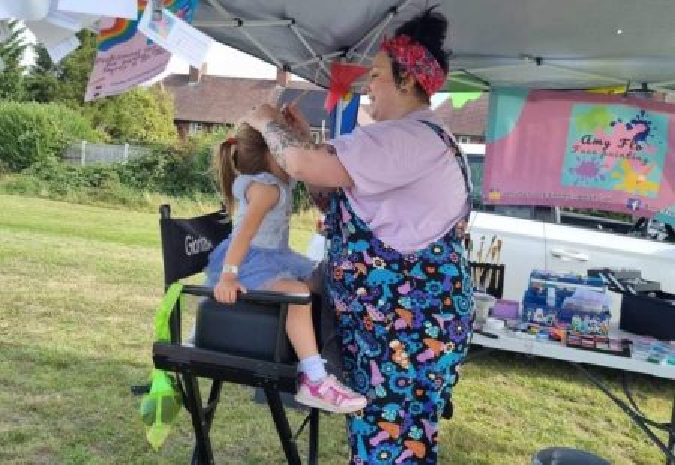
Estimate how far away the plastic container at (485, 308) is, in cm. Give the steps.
Edge pixels: (484, 292), (484, 321)
Actual span across the view ~ 11.8 cm
Apparent span = 321 - 292 = 29 px
Focal length ~ 670 px
Depth = focal length * actual span / apparent span = 670 * 11.8 / 29 = 272.6 cm
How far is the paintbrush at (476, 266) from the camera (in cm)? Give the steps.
Edge pixels: (481, 235), (479, 289)
Actual span across the view ~ 27.4 cm
Apparent span = sqrt((481 - 479)**2 + (289 - 235)**2) = 54 px
Depth = focal length * actual span / apparent span = 670 * 27.4 / 54 = 340.0 cm
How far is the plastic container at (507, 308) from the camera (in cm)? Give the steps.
Edge pixels: (491, 310), (520, 310)
Actual span across the view ~ 12.3 cm
Apparent span = 520 - 491 = 29 px
Depth = focal length * actual span / apparent span = 670 * 12.3 / 29 = 284.2 cm
